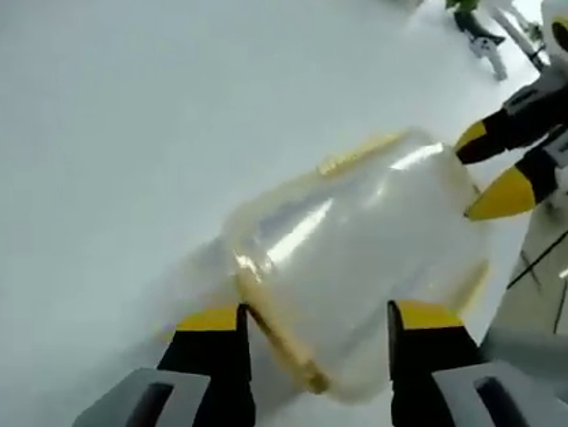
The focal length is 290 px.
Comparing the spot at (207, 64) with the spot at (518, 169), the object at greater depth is the spot at (207, 64).
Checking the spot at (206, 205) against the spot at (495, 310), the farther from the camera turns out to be the spot at (495, 310).
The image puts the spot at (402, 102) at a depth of 31.2 cm.
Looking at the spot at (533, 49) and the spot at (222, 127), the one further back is the spot at (533, 49).
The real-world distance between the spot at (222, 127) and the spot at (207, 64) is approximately 7.2 cm.
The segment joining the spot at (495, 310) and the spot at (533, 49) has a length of 346.7 cm.
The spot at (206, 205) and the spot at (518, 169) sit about 20.5 cm from each other.
